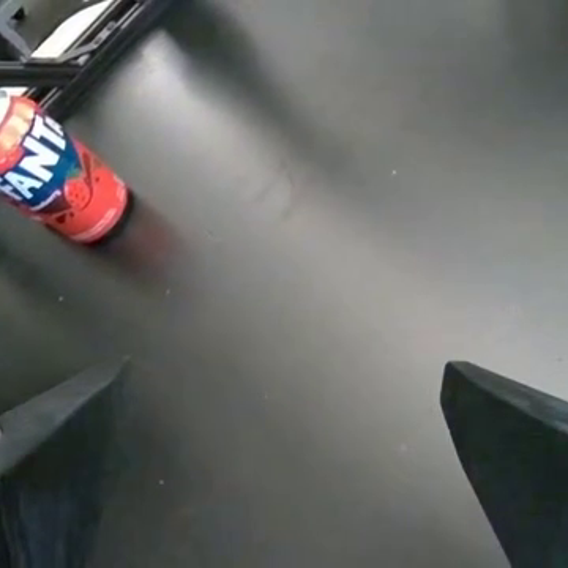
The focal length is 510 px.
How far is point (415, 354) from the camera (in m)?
0.261
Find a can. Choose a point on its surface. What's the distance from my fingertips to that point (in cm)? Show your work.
Where the fingertips would meet: at (292, 374), depth: about 10.9 cm
Can: at (35, 164), depth: about 35.5 cm
Ahead = object depth - fingertip depth = 35.5 - 10.9 = 24.6 cm
Right of the fingertips: about -15.6 cm
Down from the fingertips: about -10.4 cm
Straight-line distance = sqrt(ahead^2 + right^2 + down^2) = sqrt(24.6^2 + (-15.6)^2 + (-10.4)^2) = 30.9 cm
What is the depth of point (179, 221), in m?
0.396
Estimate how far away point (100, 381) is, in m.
0.090
